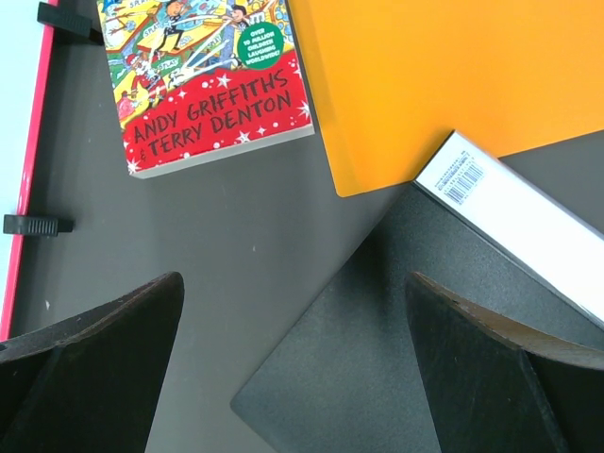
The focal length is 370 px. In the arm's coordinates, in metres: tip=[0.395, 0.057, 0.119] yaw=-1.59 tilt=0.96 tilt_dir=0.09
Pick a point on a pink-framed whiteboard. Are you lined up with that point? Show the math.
Pink-framed whiteboard: pixel (24, 84)
Going straight down, the gripper lands at: (318, 271)
Gap right in the picture ~ -0.196 m
Gap up in the picture ~ 0.125 m
Picture right, in the arm's axes = (cos(yaw), sin(yaw)) = (cos(-1.59), sin(-1.59)) = (-0.019, -1.000)
Picture up, in the arm's axes = (-sin(yaw), cos(yaw)) = (1.000, -0.019)
Move = gap right * picture right + gap up * picture up = -0.196 * (-0.019, -1.000) + 0.125 * (1.000, -0.019) = (0.129, 0.194) m
Goal = tip + move = (0.395, 0.057) + (0.129, 0.194) = (0.524, 0.251) m
Distance to move = sqrt(0.129**2 + 0.194**2) = 0.233 m
Lined up (within 0.02 m)? 0.233 >= 0.02, so no
